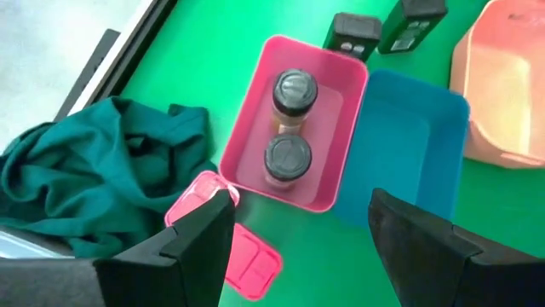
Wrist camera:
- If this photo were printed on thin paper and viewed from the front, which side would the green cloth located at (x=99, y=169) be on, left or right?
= left
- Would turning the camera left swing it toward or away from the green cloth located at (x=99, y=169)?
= toward
